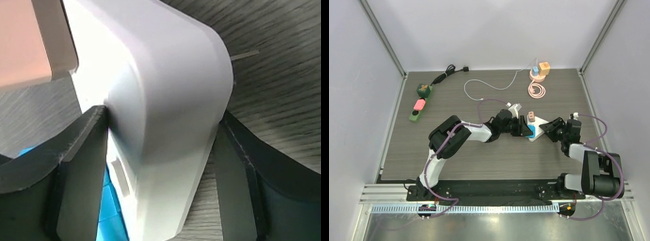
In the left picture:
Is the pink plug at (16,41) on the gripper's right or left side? left
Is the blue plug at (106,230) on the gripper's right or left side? left
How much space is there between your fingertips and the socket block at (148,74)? 46 mm
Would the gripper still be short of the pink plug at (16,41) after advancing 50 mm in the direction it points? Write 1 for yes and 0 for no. 0
